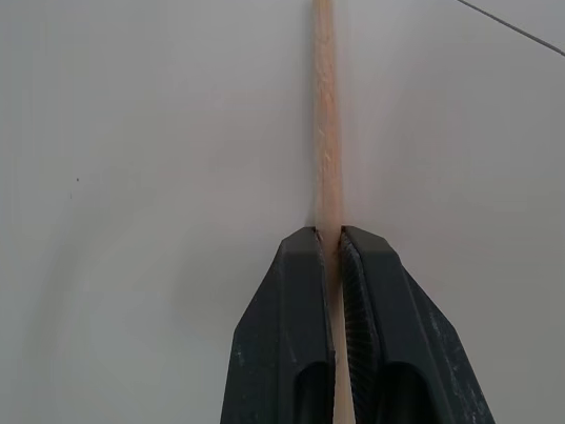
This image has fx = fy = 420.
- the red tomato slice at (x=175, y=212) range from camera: no red tomato slice visible
